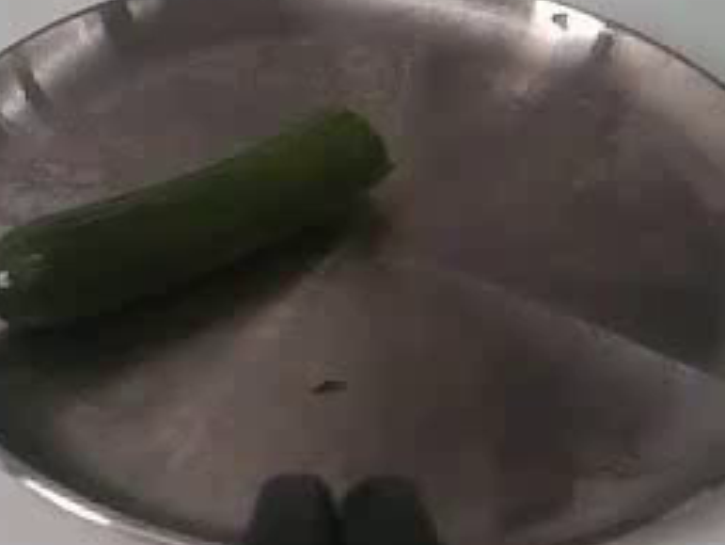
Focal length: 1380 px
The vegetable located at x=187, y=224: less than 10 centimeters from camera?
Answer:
no
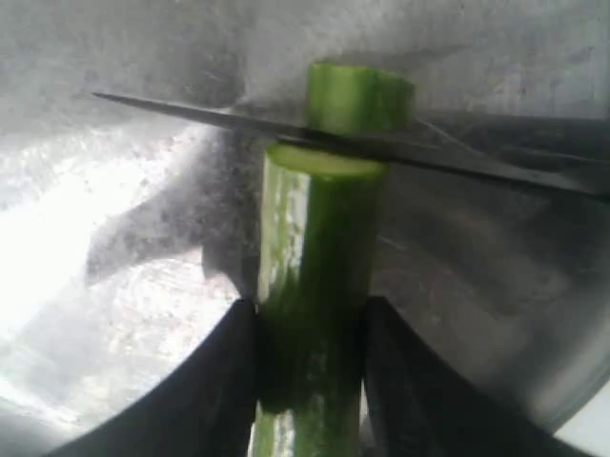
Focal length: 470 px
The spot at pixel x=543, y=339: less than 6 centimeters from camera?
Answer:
no
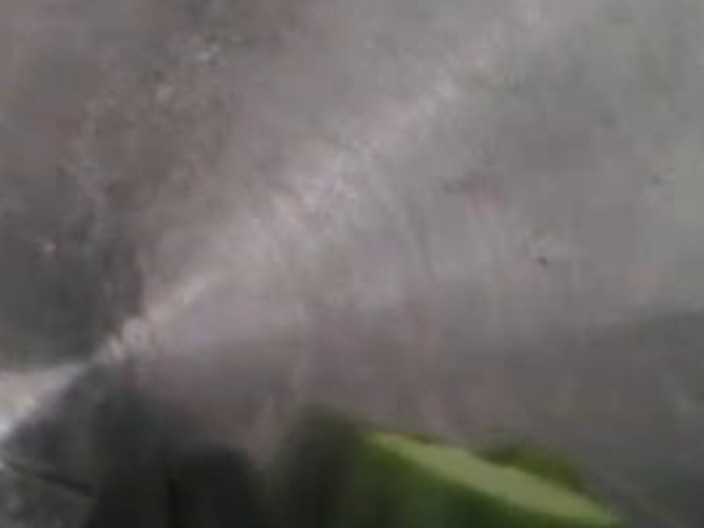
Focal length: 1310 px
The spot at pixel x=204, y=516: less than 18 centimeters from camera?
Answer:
yes
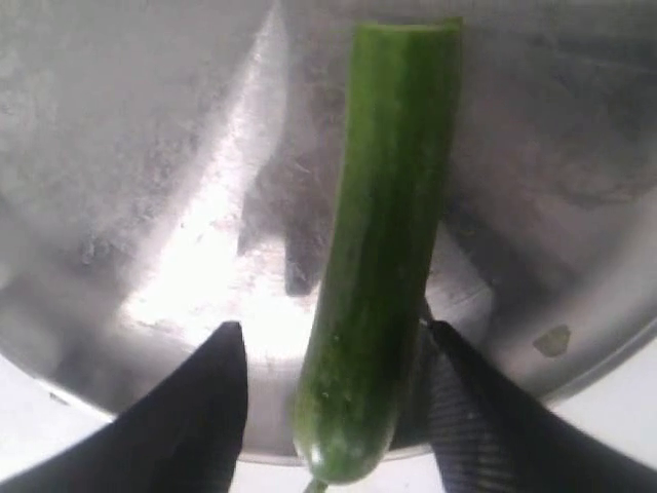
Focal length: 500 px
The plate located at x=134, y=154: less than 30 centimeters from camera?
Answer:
yes
